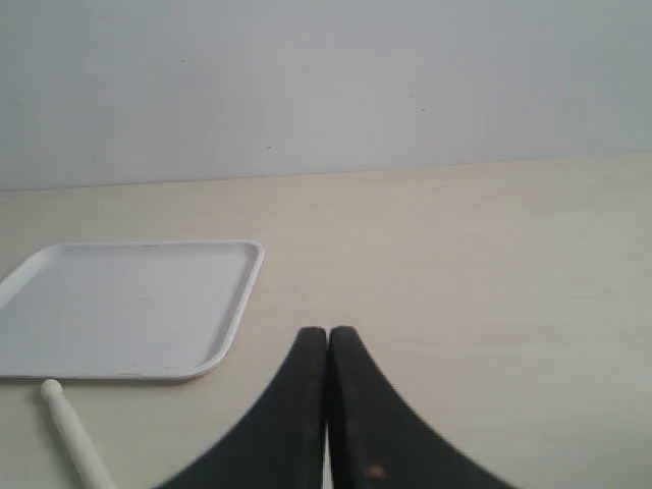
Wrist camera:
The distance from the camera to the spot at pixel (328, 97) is 66.8 centimeters.
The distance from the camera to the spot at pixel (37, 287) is 51.8 centimeters.
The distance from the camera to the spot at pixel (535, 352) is 38.9 centimeters.
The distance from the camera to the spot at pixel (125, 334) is 44.4 centimeters.
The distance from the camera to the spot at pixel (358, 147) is 70.3 centimeters.
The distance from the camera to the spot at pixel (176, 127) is 70.6 centimeters.
